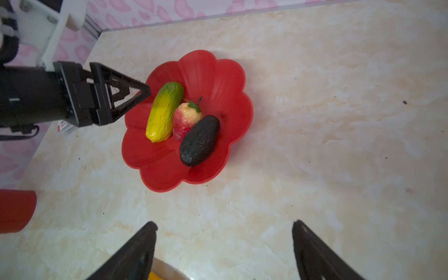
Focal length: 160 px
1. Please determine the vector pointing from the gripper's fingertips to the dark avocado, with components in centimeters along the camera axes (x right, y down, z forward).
(-3.8, -4.5, 15.7)
